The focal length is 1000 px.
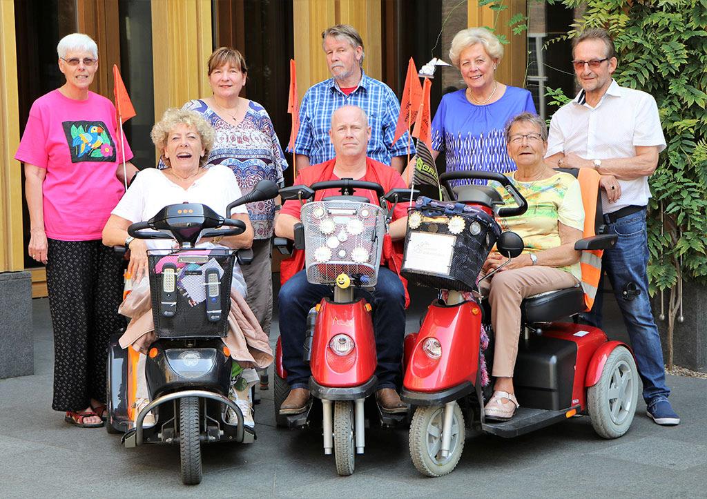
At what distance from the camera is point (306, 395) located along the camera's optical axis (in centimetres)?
457

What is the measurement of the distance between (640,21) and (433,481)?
3283 millimetres

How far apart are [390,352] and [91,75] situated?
2.04 metres

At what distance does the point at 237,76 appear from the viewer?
17.7 feet

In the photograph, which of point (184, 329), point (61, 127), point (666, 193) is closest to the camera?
point (184, 329)

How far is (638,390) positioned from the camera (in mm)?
5582

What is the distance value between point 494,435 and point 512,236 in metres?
1.18

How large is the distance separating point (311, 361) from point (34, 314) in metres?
4.63

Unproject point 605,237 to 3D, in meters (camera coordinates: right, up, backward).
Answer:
(1.14, 0.05, -4.52)

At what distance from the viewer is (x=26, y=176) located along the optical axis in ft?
16.3

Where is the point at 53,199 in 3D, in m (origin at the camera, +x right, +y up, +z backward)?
(-1.48, 0.25, -4.95)

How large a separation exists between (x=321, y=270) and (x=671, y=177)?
9.06ft

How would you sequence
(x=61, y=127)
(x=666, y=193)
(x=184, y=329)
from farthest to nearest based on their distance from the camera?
(x=666, y=193) > (x=61, y=127) > (x=184, y=329)

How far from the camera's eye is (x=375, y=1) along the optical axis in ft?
26.9

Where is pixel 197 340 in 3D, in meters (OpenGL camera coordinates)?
(-0.66, -0.38, -4.21)

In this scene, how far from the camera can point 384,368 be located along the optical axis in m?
4.54

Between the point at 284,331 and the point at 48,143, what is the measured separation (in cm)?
150

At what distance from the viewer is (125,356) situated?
467 cm

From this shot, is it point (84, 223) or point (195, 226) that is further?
point (84, 223)

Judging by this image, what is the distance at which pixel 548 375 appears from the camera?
452 centimetres

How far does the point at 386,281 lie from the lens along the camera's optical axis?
15.0 feet

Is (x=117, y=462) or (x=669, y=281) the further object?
(x=669, y=281)

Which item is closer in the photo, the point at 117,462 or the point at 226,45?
the point at 117,462
